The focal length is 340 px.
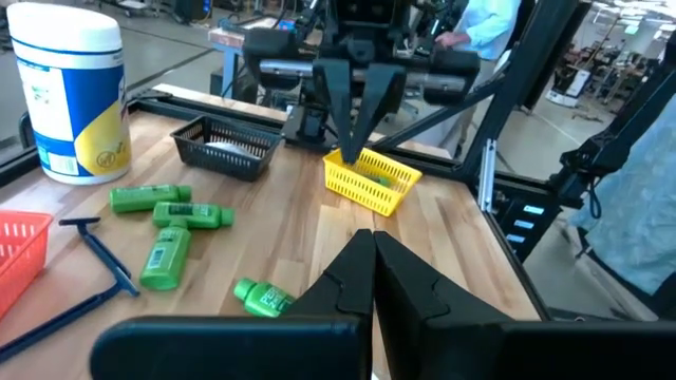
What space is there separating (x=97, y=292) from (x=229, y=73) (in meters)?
1.63

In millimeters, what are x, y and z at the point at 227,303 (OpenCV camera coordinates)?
(-121, 120, 367)

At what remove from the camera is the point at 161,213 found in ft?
1.41

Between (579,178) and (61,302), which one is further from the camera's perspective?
(579,178)

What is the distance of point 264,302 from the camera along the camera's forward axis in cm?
34.8

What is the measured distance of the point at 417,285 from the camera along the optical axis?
0.229ft

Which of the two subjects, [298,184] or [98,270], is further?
[298,184]

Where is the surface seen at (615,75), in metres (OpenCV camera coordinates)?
(3.794, -1.615, 4.664)

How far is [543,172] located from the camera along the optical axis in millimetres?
3089

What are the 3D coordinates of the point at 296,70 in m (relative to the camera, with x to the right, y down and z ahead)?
(-0.037, -0.104, 0.289)

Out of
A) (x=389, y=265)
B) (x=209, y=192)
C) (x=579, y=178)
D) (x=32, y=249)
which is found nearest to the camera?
(x=389, y=265)

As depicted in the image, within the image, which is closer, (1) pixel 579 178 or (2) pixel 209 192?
(2) pixel 209 192

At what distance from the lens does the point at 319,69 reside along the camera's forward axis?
26.6 centimetres

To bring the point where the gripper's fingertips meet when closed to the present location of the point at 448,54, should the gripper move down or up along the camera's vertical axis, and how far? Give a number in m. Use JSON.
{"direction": "up", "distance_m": 0.127}

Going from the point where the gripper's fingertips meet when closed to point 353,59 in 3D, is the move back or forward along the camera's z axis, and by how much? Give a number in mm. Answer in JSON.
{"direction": "forward", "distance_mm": 164}

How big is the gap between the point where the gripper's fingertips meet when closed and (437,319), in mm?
53

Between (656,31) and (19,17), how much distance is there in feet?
20.20

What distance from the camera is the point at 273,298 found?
352 millimetres

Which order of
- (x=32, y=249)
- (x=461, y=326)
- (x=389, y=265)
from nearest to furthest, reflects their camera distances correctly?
(x=461, y=326) → (x=389, y=265) → (x=32, y=249)

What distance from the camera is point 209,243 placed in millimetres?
436

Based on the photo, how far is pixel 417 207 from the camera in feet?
2.08

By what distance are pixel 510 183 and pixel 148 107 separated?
812mm

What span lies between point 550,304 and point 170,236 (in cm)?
206.1

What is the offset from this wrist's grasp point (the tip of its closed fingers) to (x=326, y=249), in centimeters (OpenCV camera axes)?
(-2.9, 6.1, 36.8)

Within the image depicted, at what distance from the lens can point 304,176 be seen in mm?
633

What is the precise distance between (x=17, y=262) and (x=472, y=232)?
0.60 metres

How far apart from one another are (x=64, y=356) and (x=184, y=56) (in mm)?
4694
